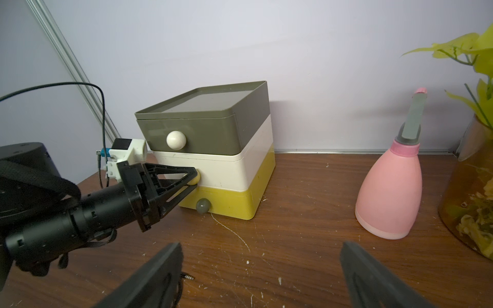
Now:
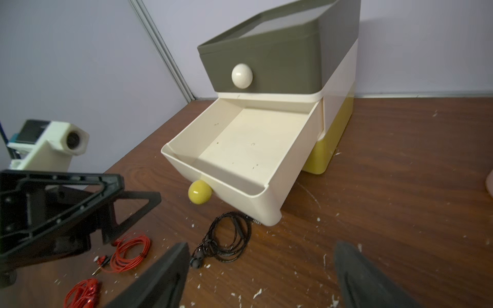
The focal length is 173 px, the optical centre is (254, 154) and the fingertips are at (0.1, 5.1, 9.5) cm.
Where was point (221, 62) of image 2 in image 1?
[157, 128]
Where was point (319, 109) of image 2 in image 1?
[240, 166]
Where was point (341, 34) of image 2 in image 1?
[253, 114]
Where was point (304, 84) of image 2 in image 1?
[226, 148]
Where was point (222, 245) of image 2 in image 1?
out of view
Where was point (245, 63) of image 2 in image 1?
[179, 130]
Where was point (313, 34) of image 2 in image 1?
[230, 116]
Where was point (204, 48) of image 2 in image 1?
[141, 115]
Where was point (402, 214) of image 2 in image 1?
[309, 245]
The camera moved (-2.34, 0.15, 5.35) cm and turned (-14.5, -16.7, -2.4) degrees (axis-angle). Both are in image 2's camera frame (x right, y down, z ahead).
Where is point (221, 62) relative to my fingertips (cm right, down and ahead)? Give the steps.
In image 1: (157, 128)
Lens distortion: small, but non-square pixels can throw off triangulation
Estimated depth ≈ 25.4 cm
Right of the camera ≈ -4.9 cm
Down from the camera ≈ -12.8 cm
Offset = (right, down, depth) - fingertips = (-4.9, -12.8, 25.4) - (0.1, 5.1, 9.5) = (-5.0, -17.9, 15.9) cm
Would closing now pinch that exact spot? no
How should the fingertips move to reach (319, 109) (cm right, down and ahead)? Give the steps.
In image 1: (240, 166)
Lens distortion: small
Without the rotation = (240, 166) rotated by (14.5, 16.7, 2.4) degrees = (292, 122)
Shift in x = 292 - 319 = -27 px
Pixels from centre = 292 - 254 = 38 px
Depth = (focal length · move right - pixels from centre · move ahead) / shift = (173 · (-2.34) - 38 · 5.35) / (-27) = (-404.82 - 203.3) / (-27) = -608.12 / (-27) = 22.5 cm
Right of the camera ≈ 8.5 cm
Down from the camera ≈ -5.6 cm
Offset = (right, down, depth) - fingertips = (8.5, -5.6, 22.5) - (0.1, 5.1, 9.5) = (8.4, -10.7, 13.0) cm
Would closing now pinch that exact spot? no
